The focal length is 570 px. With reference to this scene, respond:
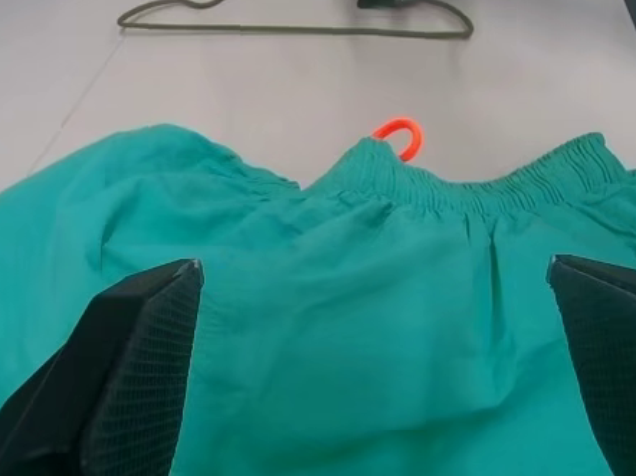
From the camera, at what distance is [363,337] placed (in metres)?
0.188

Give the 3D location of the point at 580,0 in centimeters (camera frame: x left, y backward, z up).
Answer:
(-19.0, -39.6, 17.2)

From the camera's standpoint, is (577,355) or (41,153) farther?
(41,153)

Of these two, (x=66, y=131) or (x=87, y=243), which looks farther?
(x=66, y=131)

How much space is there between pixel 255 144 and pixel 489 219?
148mm

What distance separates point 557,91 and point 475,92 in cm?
4.9

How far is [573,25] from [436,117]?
136 mm

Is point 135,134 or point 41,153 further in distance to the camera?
point 41,153

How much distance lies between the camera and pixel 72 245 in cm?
20.3

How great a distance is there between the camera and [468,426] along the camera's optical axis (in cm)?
18.6

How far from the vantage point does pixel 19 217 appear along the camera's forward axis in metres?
0.233

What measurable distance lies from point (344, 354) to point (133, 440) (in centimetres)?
11.9

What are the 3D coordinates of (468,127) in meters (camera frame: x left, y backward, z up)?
(-0.088, -0.327, 0.065)

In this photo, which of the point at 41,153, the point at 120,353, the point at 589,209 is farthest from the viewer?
the point at 41,153

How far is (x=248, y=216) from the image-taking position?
0.735 feet

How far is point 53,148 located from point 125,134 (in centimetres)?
12.4

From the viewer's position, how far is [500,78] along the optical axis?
351mm

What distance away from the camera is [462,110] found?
0.337 meters

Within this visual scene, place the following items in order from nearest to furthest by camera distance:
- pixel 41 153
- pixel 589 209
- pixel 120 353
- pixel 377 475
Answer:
pixel 120 353 → pixel 377 475 → pixel 589 209 → pixel 41 153

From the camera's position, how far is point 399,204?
23.5cm

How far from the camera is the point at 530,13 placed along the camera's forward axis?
392 mm

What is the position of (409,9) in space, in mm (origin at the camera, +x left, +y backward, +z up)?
(-67, -410, 169)

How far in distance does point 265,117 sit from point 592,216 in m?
0.194
